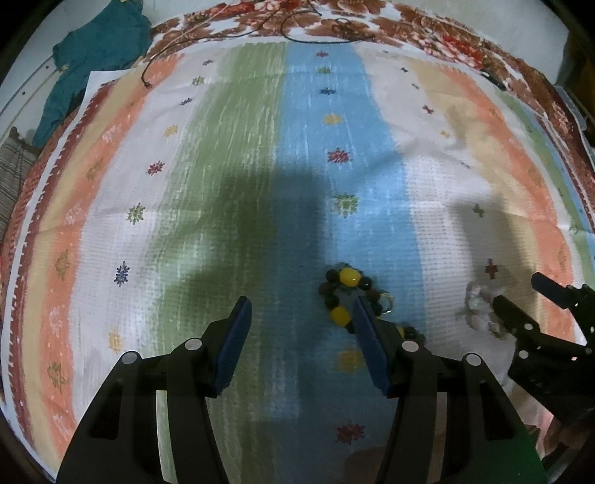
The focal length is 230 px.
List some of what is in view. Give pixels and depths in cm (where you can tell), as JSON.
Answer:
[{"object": "yellow-and-dark bead bracelet", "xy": [342, 293]}, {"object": "striped cloth", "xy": [260, 167], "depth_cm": 19.4}, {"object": "small metal ring", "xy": [386, 299]}, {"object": "teal garment", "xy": [89, 63]}]

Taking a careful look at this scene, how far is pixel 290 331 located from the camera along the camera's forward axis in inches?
5.71

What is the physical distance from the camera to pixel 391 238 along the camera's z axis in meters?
0.169

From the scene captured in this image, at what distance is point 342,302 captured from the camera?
152 mm

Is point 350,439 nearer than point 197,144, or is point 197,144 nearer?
point 350,439

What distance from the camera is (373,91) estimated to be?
9.56 inches

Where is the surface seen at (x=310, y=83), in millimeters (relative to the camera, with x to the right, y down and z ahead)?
(12, -212, 245)

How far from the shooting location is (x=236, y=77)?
25.4 cm

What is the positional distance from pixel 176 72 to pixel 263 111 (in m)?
0.245

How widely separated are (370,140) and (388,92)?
4.71 inches

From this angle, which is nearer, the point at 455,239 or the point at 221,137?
the point at 455,239

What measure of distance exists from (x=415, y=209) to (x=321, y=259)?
0.094 meters

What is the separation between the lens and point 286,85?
9.59 inches

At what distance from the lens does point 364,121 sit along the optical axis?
217 mm

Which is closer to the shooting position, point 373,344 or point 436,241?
point 373,344

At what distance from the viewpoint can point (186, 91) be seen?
247 millimetres

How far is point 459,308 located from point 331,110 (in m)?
0.237

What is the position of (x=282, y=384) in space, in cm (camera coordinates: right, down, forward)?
(-1.2, 9.1, 13.0)
